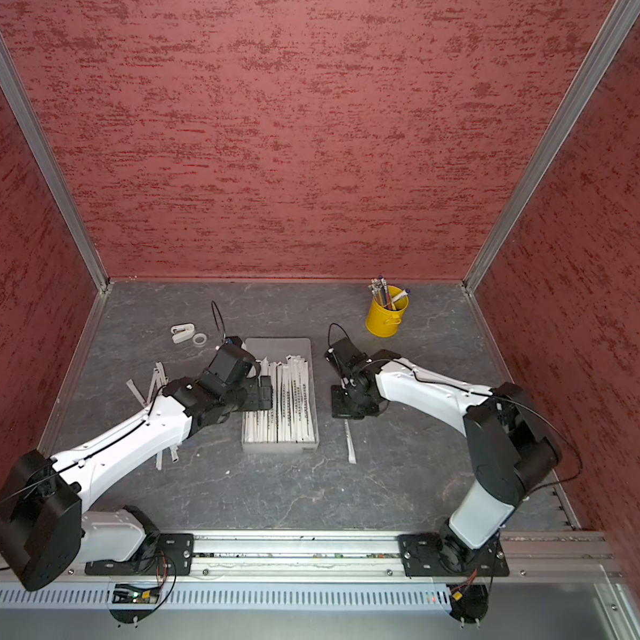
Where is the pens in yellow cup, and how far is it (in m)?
(377, 287), 0.977 m
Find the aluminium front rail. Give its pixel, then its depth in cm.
(574, 554), 77.5 cm
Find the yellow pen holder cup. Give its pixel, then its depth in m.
(381, 321), 1.051 m
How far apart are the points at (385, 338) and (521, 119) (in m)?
0.609
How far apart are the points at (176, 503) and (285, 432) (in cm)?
27.9
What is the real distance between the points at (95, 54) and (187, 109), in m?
0.198
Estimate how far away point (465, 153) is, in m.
0.943
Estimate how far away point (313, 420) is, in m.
0.911
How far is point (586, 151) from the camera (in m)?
0.829
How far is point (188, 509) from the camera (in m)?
0.813
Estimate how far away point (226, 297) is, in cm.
119.8
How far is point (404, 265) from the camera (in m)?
1.232
